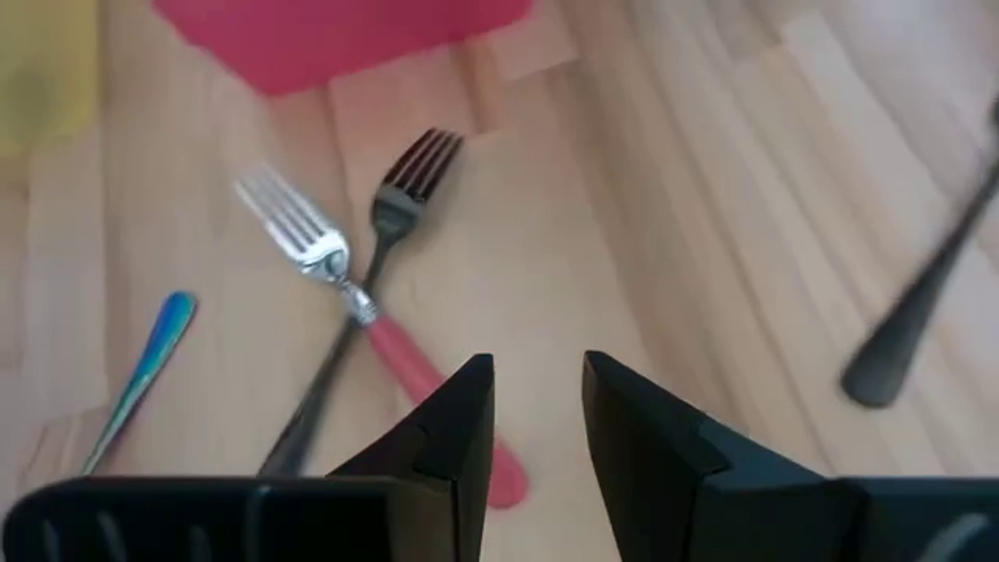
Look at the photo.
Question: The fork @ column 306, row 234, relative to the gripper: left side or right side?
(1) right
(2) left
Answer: (2) left

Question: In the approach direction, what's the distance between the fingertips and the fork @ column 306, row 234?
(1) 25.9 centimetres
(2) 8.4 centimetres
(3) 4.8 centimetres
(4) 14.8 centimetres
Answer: (4) 14.8 centimetres

